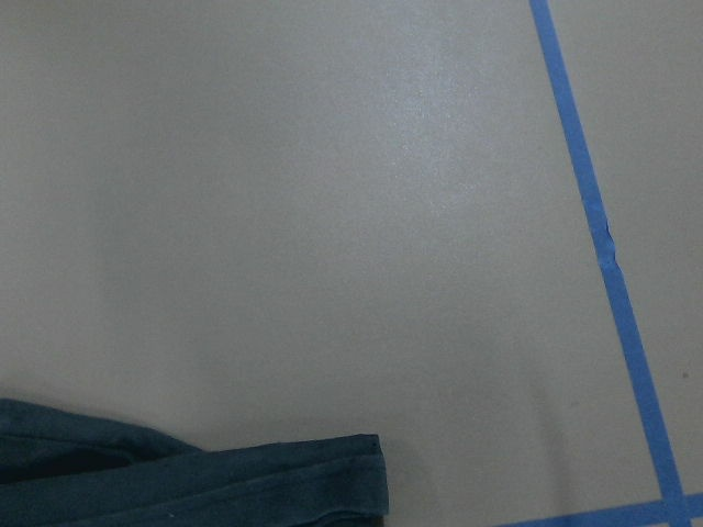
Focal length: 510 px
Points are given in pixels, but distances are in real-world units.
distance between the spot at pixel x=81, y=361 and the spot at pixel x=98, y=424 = 3.4 cm
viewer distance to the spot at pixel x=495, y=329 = 25.5 cm
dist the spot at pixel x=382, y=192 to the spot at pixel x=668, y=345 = 16.1 cm
